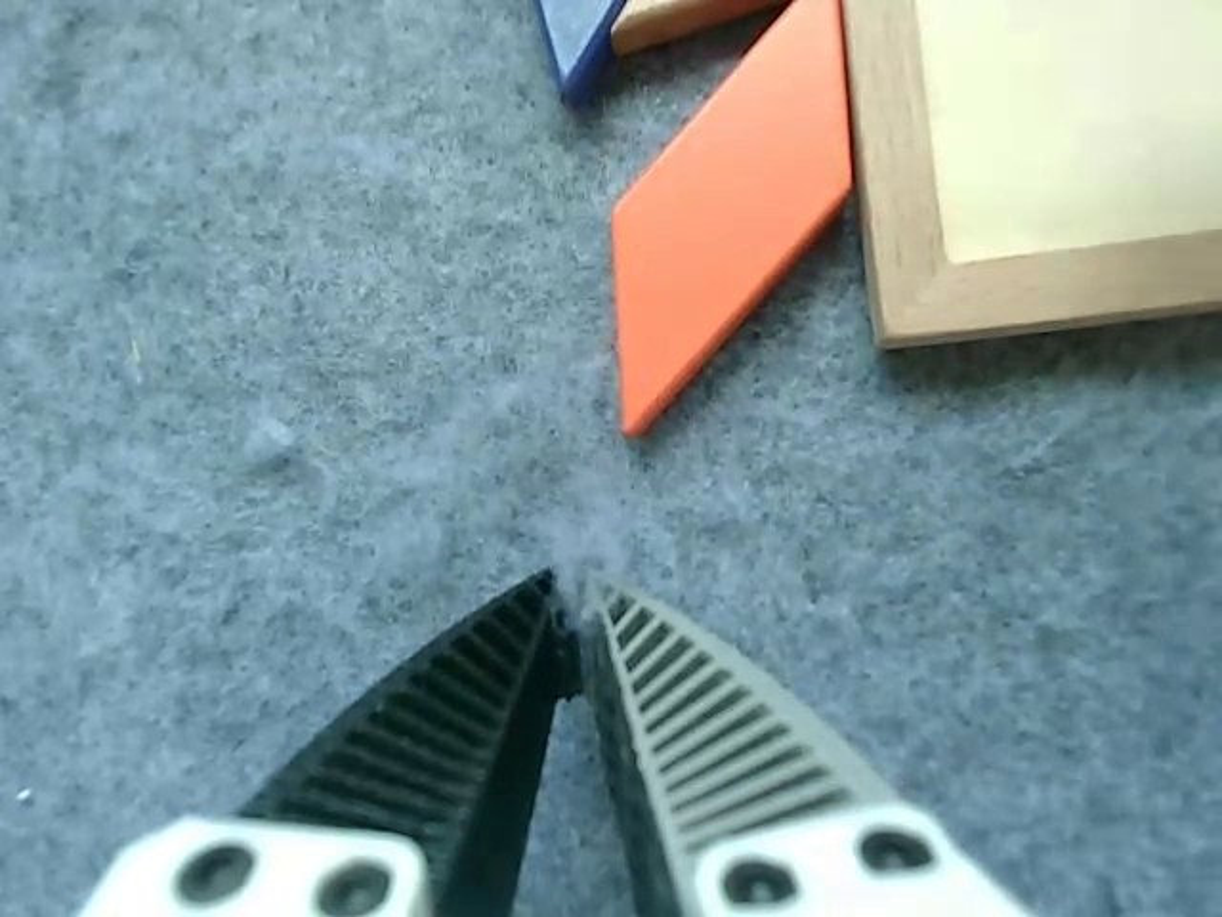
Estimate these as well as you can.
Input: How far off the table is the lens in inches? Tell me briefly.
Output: The camera is 5.3 in above the table.
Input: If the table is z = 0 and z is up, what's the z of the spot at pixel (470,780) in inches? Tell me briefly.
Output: Measured up from the table, the spot at pixel (470,780) is at 1.9 in.
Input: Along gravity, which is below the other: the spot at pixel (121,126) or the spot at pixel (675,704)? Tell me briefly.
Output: The one that's lower is the spot at pixel (121,126).
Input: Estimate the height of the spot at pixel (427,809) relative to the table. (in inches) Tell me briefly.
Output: Measured up from the table, the spot at pixel (427,809) is at 2.0 in.
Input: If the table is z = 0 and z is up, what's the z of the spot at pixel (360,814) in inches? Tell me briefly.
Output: The spot at pixel (360,814) is 2.1 in above the table.
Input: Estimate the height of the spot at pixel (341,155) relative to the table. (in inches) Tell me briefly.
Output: The spot at pixel (341,155) is 0.0 in above the table.
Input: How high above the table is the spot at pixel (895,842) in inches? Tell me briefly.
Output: The spot at pixel (895,842) is 2.2 in above the table.
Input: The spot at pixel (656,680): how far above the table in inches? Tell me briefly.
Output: The spot at pixel (656,680) is 1.3 in above the table.
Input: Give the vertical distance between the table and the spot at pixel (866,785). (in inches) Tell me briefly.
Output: Relative to the table, the height of the spot at pixel (866,785) is 1.9 in.
